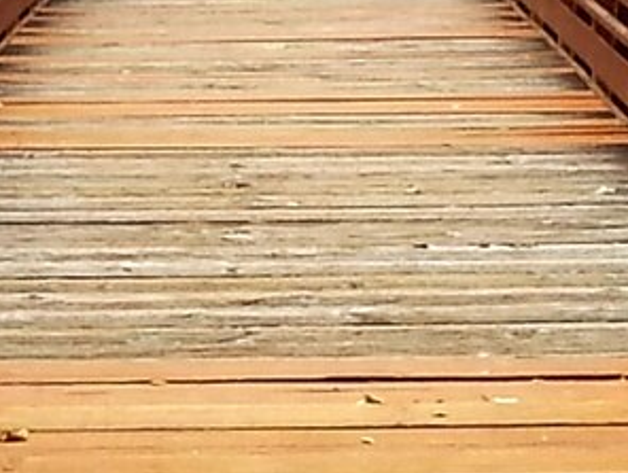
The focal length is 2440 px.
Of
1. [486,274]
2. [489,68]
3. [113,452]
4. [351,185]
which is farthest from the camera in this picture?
[489,68]

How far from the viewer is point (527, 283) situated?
5.41 m

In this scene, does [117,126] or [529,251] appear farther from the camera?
[117,126]

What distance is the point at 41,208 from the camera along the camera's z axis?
6.24 m

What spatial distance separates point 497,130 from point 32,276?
2.12 meters

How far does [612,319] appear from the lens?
5.11m

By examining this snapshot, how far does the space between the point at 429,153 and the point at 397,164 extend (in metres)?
0.17

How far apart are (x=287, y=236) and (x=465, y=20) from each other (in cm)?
402

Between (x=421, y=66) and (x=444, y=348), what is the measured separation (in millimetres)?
3735

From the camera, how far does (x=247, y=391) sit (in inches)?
182

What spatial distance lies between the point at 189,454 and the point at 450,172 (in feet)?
8.29

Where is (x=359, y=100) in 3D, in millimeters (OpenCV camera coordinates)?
(146, -434, 7810)

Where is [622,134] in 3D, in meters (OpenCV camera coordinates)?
(0.90, -0.30, 7.09)

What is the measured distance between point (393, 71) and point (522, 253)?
284 centimetres

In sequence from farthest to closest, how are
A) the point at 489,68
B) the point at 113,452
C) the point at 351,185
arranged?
the point at 489,68, the point at 351,185, the point at 113,452

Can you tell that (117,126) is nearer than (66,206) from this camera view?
No

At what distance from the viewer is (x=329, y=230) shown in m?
5.98

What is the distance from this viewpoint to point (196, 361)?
4819 millimetres

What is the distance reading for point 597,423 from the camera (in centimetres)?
440

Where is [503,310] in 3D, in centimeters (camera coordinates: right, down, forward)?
(40, 16, 518)

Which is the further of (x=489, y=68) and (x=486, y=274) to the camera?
(x=489, y=68)

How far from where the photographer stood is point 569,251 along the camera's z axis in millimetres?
5713

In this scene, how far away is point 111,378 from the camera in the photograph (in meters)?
4.70
